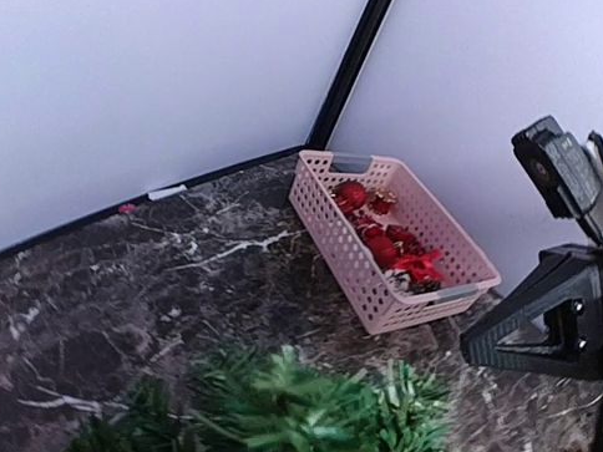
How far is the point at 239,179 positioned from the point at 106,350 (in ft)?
1.20

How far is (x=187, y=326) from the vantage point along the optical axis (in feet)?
1.44

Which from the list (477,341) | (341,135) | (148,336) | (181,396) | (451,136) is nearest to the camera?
(477,341)

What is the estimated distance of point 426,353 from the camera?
1.698ft

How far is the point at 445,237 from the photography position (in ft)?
2.12

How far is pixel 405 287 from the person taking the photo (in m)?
0.58

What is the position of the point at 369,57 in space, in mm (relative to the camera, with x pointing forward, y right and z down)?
(780, 127, -327)

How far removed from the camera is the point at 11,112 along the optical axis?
1.191 ft

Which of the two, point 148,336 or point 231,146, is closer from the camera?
point 148,336

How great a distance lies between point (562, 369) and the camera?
18.8cm

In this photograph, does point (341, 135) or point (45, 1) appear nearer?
point (45, 1)

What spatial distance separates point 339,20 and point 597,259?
25.17 inches

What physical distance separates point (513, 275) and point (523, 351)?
594 millimetres

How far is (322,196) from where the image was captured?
58.5 centimetres

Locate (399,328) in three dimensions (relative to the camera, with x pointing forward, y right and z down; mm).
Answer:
(530, 126, 131)

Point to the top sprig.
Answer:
[314,435]

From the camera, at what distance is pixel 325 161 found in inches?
26.25

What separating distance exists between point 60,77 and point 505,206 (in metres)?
0.70
